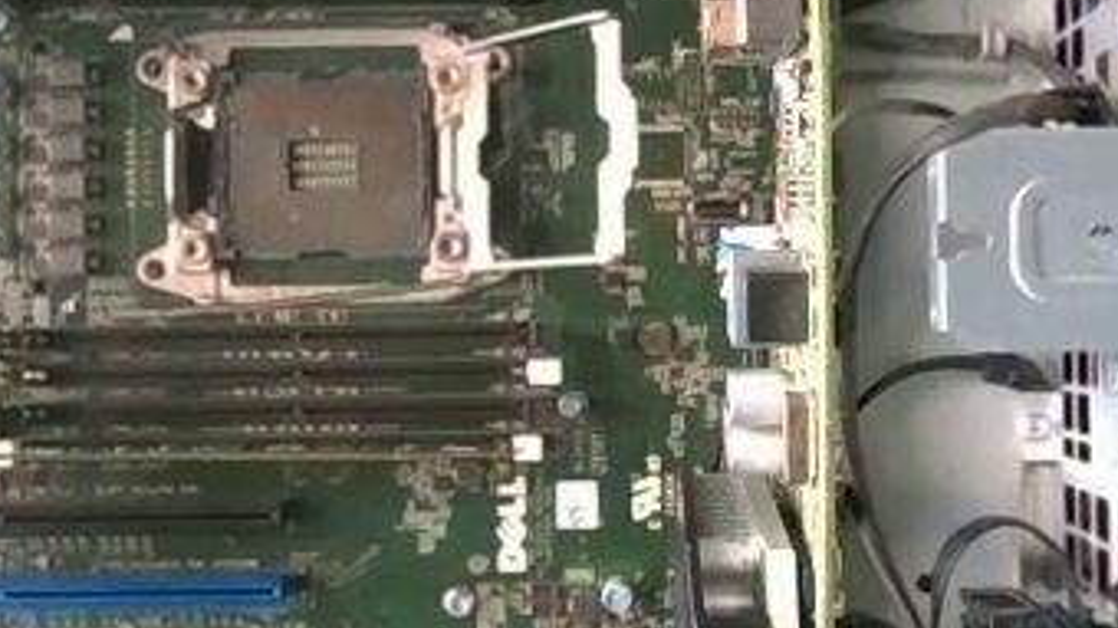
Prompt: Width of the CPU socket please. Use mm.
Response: 71 mm

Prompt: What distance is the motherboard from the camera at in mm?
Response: 354 mm

